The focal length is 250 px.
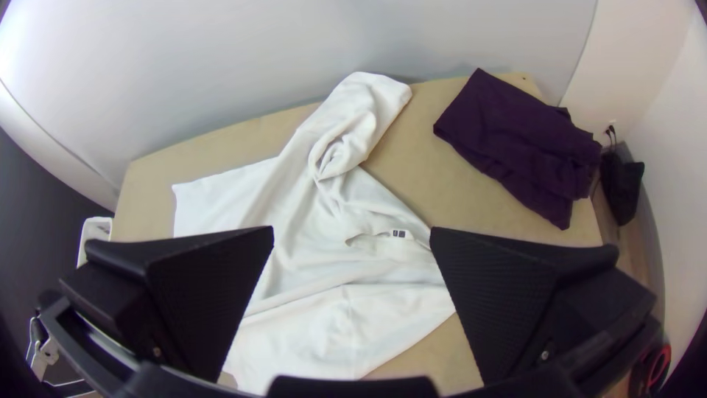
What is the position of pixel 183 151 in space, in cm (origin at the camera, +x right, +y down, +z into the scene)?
(-44.8, -4.6, 55.6)

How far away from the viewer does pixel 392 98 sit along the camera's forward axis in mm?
447

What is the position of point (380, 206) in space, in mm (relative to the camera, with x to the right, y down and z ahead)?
(39, 55, 373)

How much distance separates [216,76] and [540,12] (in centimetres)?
74.0

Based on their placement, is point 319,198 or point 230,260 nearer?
point 230,260

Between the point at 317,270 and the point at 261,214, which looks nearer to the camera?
the point at 317,270

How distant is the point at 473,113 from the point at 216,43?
0.49 meters

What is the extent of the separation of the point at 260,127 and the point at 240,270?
48.7 centimetres

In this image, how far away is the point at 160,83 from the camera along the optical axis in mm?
442

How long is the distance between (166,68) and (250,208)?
14.80 inches

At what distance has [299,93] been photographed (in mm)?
543

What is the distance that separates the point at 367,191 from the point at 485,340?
0.33 m

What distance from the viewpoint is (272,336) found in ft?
1.00

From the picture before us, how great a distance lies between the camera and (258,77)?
19.37 inches

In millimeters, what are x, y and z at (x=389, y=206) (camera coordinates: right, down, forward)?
(53, 55, 369)

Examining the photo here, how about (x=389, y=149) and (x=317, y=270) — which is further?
(x=389, y=149)

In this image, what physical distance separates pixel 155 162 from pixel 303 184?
0.53 metres

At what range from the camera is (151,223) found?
0.47m

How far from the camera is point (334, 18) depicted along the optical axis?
0.40 meters

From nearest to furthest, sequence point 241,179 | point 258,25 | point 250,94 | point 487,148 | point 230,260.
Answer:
point 230,260
point 487,148
point 258,25
point 241,179
point 250,94

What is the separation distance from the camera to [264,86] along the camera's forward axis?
51.3cm

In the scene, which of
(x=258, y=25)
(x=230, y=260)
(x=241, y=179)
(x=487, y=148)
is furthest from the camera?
(x=241, y=179)

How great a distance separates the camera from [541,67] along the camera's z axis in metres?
0.50
